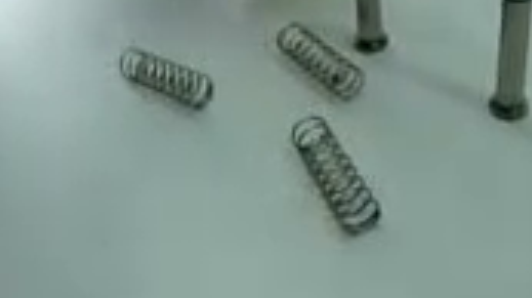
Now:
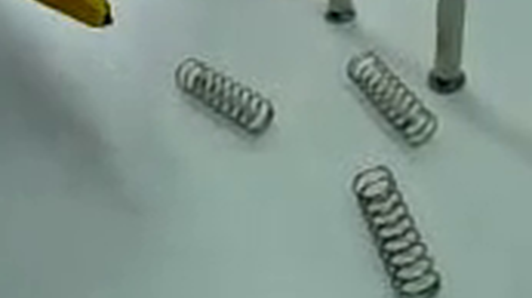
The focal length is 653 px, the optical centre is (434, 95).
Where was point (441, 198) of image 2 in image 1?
[373, 140]
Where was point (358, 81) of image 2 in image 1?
[287, 50]
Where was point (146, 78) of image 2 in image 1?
[91, 70]
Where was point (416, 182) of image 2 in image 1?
[349, 129]
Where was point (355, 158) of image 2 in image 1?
[290, 115]
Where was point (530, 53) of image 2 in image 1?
[447, 11]
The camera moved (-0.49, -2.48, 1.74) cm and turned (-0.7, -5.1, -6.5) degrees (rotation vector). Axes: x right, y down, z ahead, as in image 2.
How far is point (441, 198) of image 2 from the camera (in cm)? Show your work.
Match in image 1: (373, 140)
Lens distortion: small
Corrected for the turn = (373, 140) rotated by (0.7, 5.1, 6.5) degrees = (427, 128)
Shift in y = 128 - 198 = -70 px
Pixels from centre = 128 - 95 = 33 px
Depth = (focal length * move down - pixels from centre * move ahead) / shift = (653 * (-2.48) - 33 * 1.74) / (-70) = (-1619.44 - 57.42) / (-70) = -1676.86 / (-70) = 24.0 cm
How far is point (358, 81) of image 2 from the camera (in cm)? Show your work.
Match in image 1: (287, 50)
Lens distortion: small
Corrected for the turn = (287, 50) rotated by (0.7, 5.1, 6.5) degrees = (353, 30)
Shift in y = 30 - 81 = -51 px
Pixels from centre = 30 - 95 = -65 px
Depth = (focal length * move down - pixels from centre * move ahead) / shift = (653 * (-2.48) - (-65) * 1.74) / (-51) = (-1619.44 - (-113.1)) / (-51) = -1506.34 / (-51) = 29.5 cm
